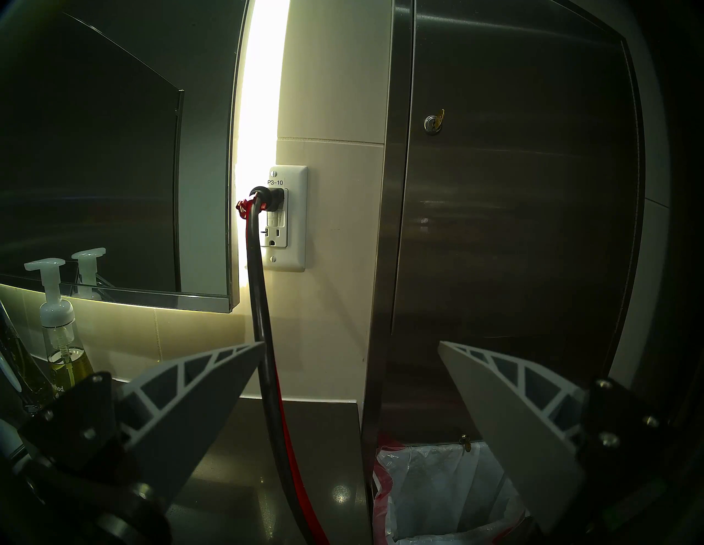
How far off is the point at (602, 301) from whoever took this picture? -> Maybe 35.2 centimetres.
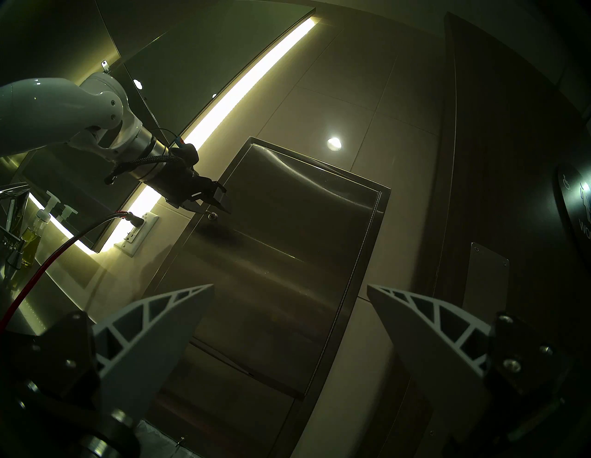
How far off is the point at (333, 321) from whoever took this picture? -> Maybe 46.3 centimetres.
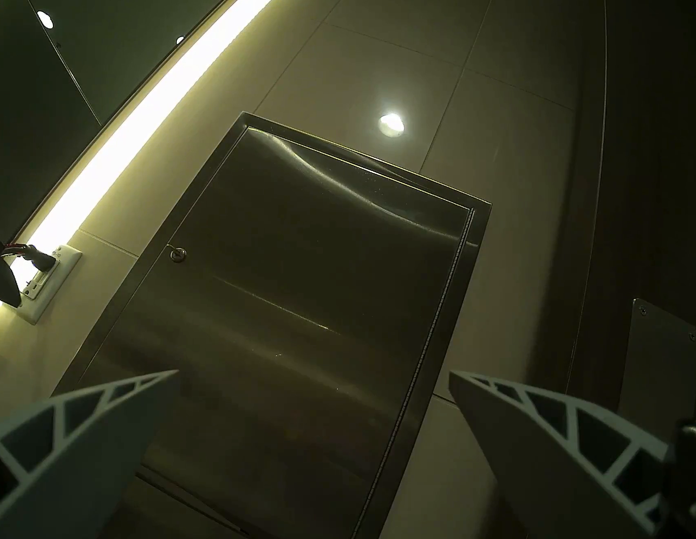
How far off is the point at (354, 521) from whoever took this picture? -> Maybe 42.8 centimetres.
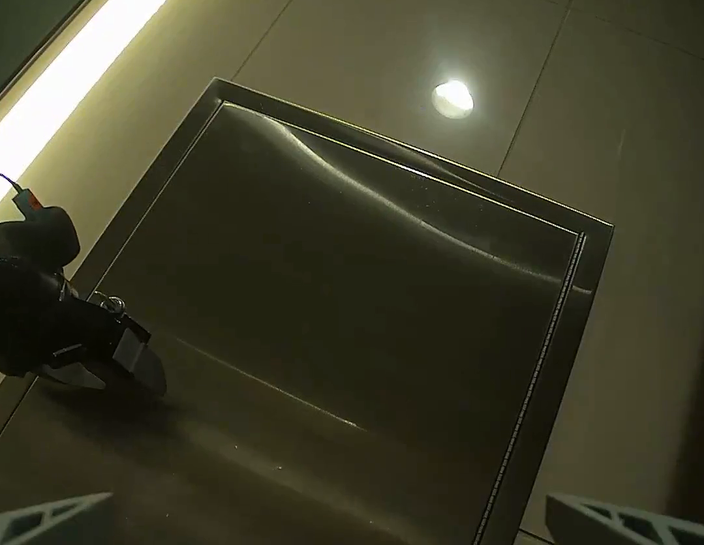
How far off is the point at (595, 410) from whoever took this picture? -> Maybe 52.5 centimetres.
